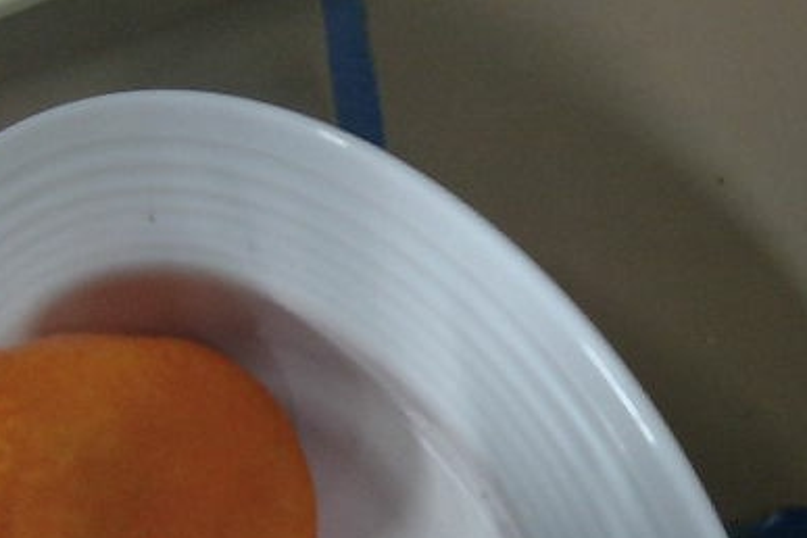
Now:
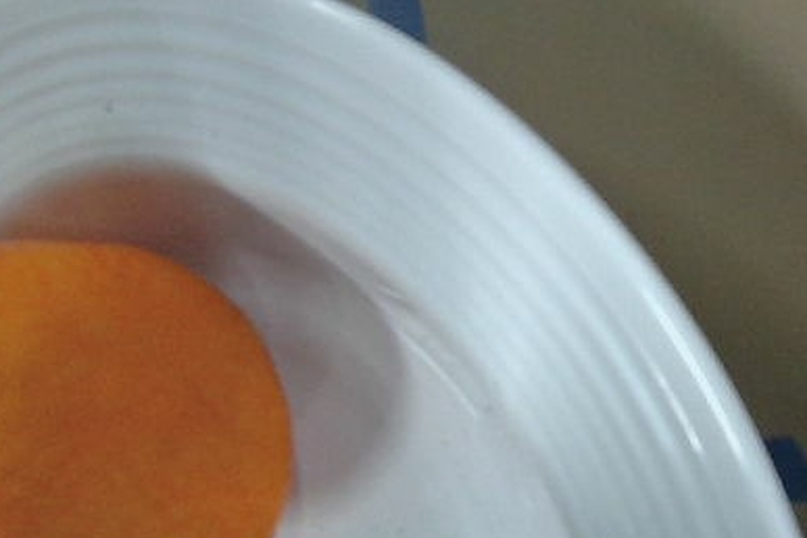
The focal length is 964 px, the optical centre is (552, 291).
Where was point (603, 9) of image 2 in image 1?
[538, 134]
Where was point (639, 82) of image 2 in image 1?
[566, 197]
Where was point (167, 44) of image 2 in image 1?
[158, 151]
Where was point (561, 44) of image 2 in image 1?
[502, 161]
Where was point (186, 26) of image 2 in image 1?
[176, 137]
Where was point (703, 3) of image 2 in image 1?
[621, 135]
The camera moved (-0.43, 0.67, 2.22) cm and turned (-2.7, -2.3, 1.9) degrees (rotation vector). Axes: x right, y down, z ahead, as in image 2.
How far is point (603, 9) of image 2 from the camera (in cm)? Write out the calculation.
Match in image 1: (538, 134)
Lens distortion: small
Corrected for the turn = (538, 134) rotated by (2.7, 2.3, -1.9) degrees = (571, 87)
Disparity in y = 87 - 9 = 78 px
Pixels from centre = 87 - 291 = -204 px
Depth = (focal length · move down - pixels from centre · move ahead) / disparity = (964 · 0.67 - (-204) · 2.22) / 78 = (645.88 - (-452.88)) / 78 = 1098.76 / 78 = 14.1 cm
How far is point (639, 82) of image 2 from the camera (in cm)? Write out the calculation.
Match in image 1: (566, 197)
Lens distortion: small
Corrected for the turn = (566, 197) rotated by (2.7, 2.3, -1.9) degrees = (601, 150)
Disparity in y = 150 - 82 = 68 px
Pixels from centre = 150 - 291 = -141 px
Depth = (focal length · move down - pixels from centre · move ahead) / disparity = (964 · 0.67 - (-141) · 2.22) / 68 = (645.88 - (-313.02)) / 68 = 958.9 / 68 = 14.1 cm
